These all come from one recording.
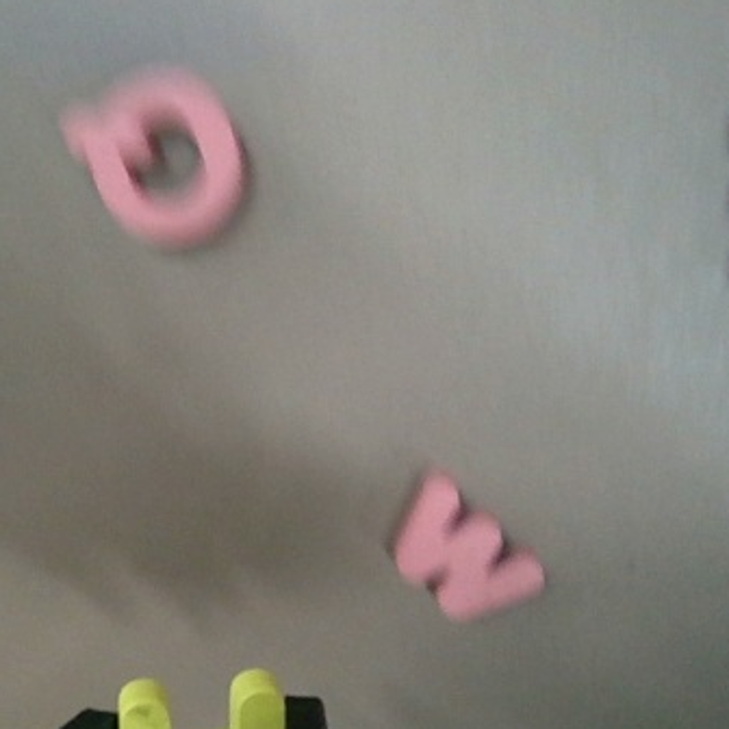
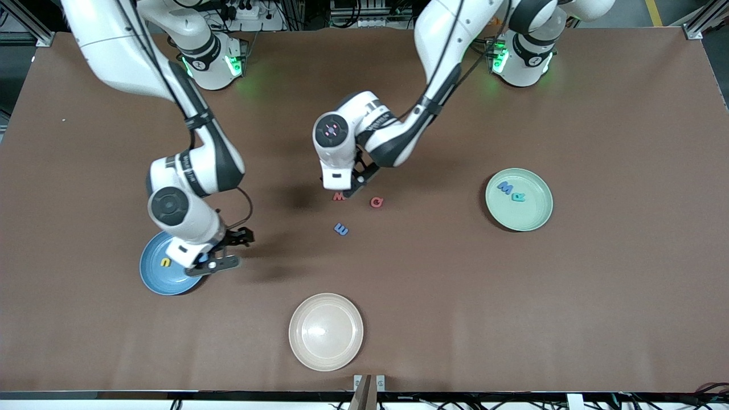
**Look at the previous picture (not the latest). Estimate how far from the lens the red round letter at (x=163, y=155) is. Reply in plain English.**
Somewhere near 18.5 centimetres.

